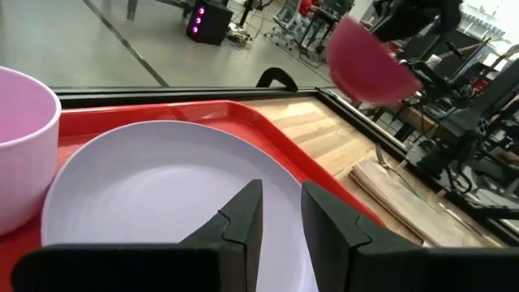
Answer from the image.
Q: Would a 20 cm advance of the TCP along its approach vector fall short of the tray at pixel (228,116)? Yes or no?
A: yes
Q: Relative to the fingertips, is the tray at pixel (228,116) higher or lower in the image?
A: higher
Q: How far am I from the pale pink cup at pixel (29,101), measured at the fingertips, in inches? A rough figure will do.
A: about 8 in
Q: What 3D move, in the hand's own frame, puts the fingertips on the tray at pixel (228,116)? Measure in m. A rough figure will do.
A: left 0.07 m / down 0.05 m / forward 0.36 m
